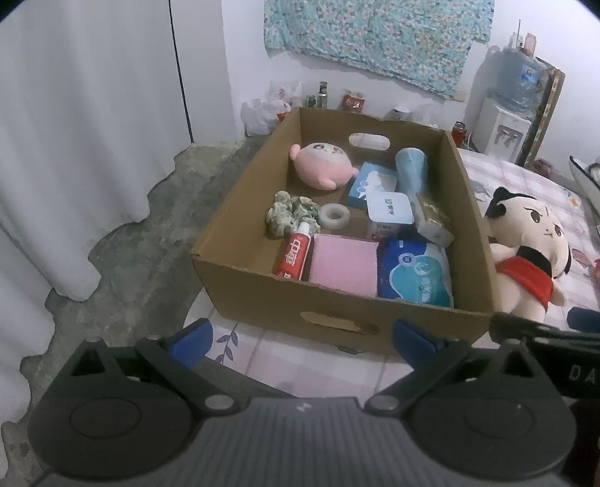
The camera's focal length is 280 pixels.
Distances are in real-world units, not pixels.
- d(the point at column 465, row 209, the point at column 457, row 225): 0.9 in
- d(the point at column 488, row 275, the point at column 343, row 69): 68.5 in
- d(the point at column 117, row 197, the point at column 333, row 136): 34.6 in
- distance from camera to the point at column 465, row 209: 12.2 in
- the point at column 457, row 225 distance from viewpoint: 12.7 in
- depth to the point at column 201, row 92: 47.1 in
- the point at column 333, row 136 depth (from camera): 20.1 in
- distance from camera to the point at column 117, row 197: 36.1 in
